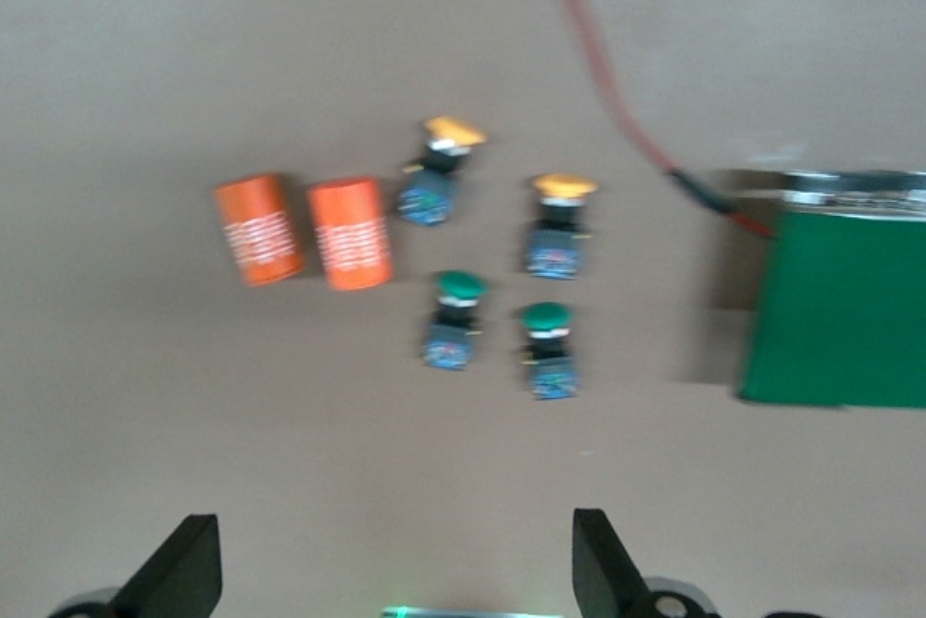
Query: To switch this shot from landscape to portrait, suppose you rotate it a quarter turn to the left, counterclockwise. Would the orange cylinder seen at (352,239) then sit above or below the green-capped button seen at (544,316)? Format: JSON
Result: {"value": "below"}
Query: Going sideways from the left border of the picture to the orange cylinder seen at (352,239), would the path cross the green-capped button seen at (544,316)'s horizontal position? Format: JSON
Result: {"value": "no"}
